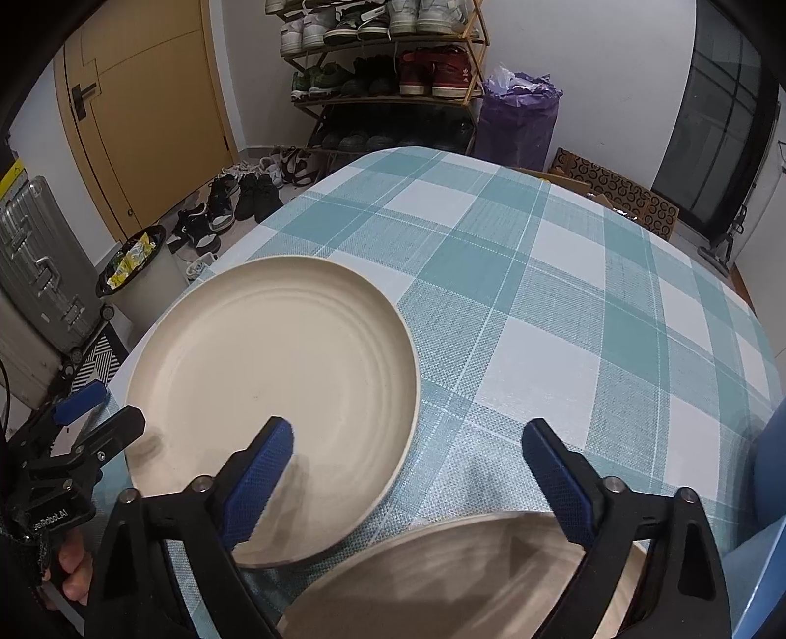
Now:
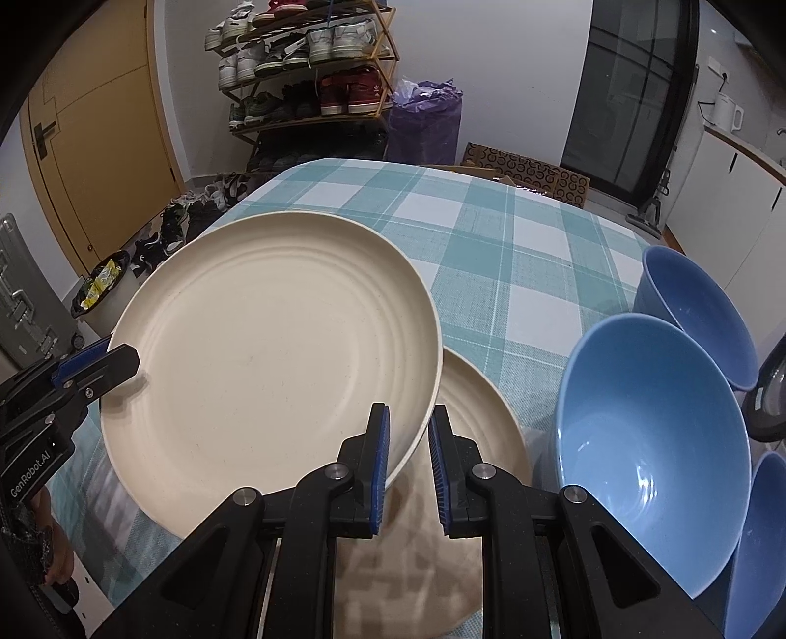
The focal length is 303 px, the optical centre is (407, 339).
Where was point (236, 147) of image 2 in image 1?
[297, 119]
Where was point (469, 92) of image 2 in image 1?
[565, 93]
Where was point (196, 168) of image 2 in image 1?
[252, 138]
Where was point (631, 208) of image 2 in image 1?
[705, 240]
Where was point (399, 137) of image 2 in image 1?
[490, 131]
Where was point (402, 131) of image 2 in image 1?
[495, 125]
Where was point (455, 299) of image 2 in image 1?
[618, 421]
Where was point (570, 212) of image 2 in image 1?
[699, 275]
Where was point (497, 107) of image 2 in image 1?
[593, 114]
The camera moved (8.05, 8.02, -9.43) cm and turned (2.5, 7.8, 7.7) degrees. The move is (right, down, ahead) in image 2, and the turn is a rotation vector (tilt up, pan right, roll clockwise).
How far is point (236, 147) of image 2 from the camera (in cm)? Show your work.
Same point in image 1: (297, 119)
Lens distortion: too large to triangulate
Estimated depth ≈ 122.2 cm
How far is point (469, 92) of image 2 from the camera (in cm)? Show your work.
Same point in image 1: (565, 93)
Lens distortion: too large to triangulate
Estimated depth ≈ 80.0 cm
